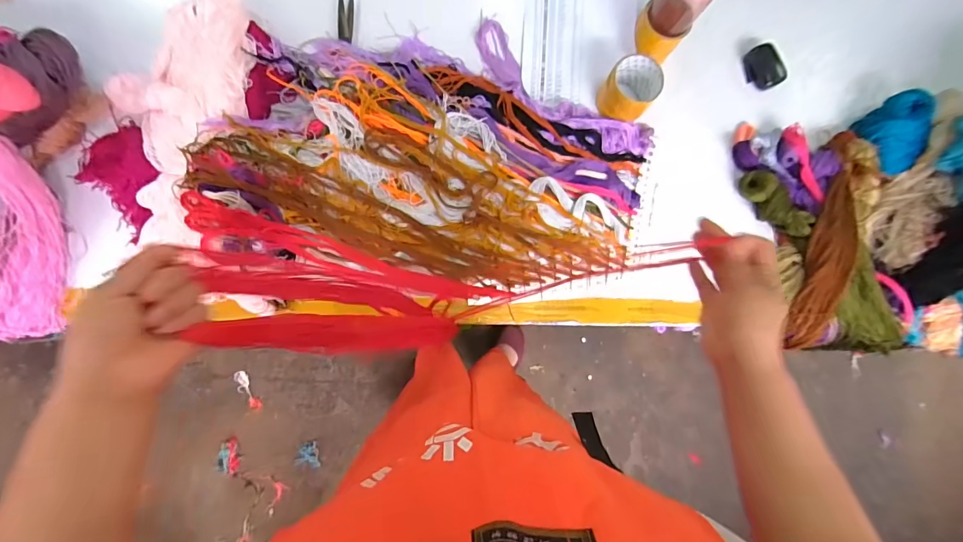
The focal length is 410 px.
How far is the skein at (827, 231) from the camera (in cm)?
70.2
